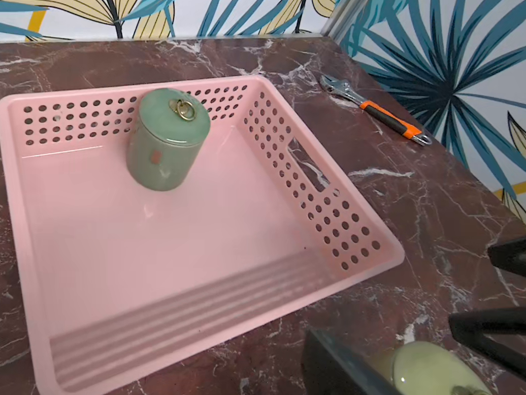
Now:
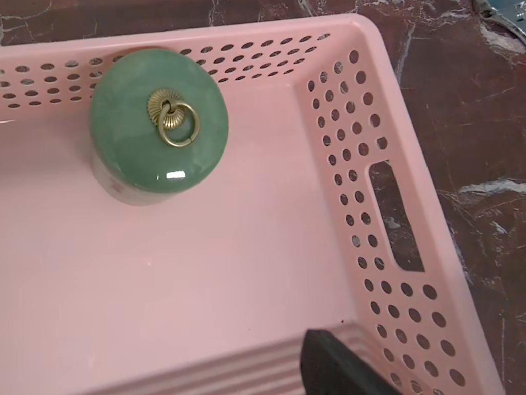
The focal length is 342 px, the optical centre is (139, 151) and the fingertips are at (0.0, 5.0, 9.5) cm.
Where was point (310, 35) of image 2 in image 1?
[238, 86]
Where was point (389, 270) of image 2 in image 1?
[316, 197]
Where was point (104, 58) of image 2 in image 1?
[138, 96]
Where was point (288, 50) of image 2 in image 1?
[228, 96]
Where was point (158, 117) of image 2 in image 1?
[175, 108]
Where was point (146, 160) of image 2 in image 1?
[173, 127]
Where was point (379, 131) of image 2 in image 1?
[285, 124]
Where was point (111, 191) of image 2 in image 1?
[144, 178]
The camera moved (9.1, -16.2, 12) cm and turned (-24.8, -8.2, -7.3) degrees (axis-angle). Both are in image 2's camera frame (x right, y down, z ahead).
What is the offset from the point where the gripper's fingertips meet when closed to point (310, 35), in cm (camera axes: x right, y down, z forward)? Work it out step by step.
In image 1: (238, 86)
Lens distortion: small
With the camera's turn undone = (238, 86) rotated by (24.8, 8.2, 7.3) degrees = (342, -82)
Shift in y = -82 - 35 = -117 px
Pixels from centre = -82 - 151 = -233 px
Depth = (focal length * move down - pixels from centre * move ahead) / shift = (342 * (-16.2) - (-233) * 12) / (-117) = (-5540.4 - (-2796)) / (-117) = -2744.4 / (-117) = 23.5 cm
Right of the camera: about 11.9 cm
Down from the camera: about -7.5 cm
From the fingertips = (right, down, depth) - fingertips = (11.9, -7.5, 23.5) - (0.0, 5.0, 9.5) = (11.9, -12.5, 14.0) cm
Between the fingers? no
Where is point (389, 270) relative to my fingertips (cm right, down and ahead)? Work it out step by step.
In image 1: (316, 197)
Lens distortion: small
With the camera's turn undone = (316, 197) rotated by (24.8, 8.2, 7.3) degrees = (391, 72)
Shift in y = 72 - 270 = -198 px
Pixels from centre = 72 - 151 = -79 px
Depth = (focal length * move down - pixels from centre * move ahead) / shift = (342 * (-16.2) - (-79) * 12) / (-198) = (-5540.4 - (-948)) / (-198) = -4592.4 / (-198) = 23.2 cm
Right of the camera: about 17.0 cm
Down from the camera: about 7.5 cm
From the fingertips = (right, down, depth) - fingertips = (17.0, 7.5, 23.2) - (0.0, 5.0, 9.5) = (17.0, 2.5, 13.7) cm
Between the fingers? no
